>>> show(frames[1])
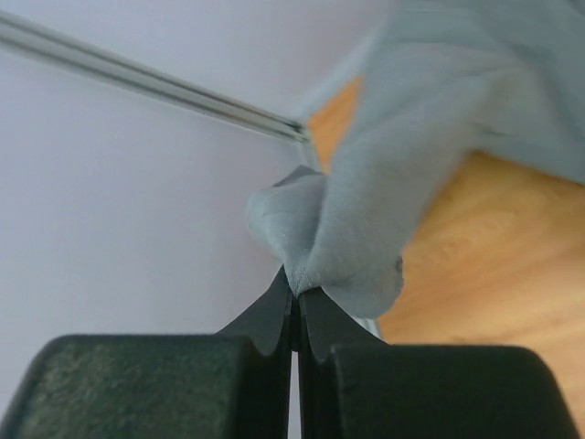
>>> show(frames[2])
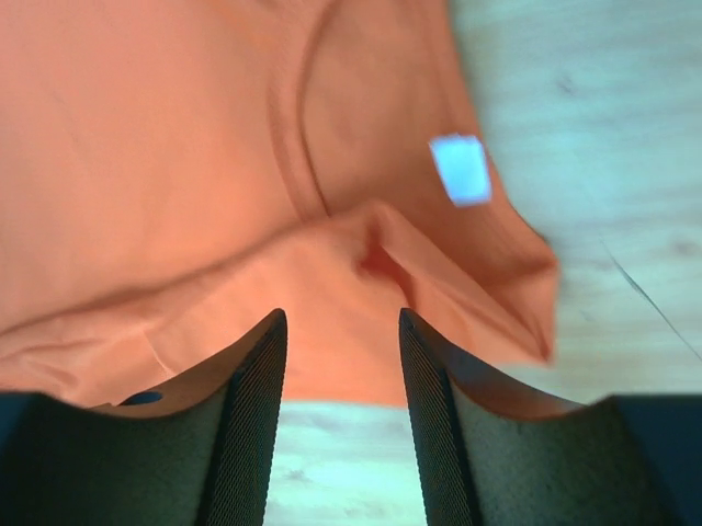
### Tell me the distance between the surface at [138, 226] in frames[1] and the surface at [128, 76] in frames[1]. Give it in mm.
233 millimeters.

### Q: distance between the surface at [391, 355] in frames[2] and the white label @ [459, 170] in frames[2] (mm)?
109 millimeters.

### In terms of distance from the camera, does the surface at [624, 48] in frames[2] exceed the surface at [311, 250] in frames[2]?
Nope.

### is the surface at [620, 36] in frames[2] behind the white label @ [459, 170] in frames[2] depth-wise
Nope.

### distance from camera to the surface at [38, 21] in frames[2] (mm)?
195 millimeters.

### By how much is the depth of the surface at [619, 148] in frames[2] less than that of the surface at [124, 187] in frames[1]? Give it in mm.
284 millimeters.

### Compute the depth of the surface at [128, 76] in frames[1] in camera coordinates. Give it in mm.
507 millimeters.

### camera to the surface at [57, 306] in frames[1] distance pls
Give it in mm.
339 millimeters.

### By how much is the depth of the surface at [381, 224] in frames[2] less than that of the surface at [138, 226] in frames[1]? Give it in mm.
239 millimeters.

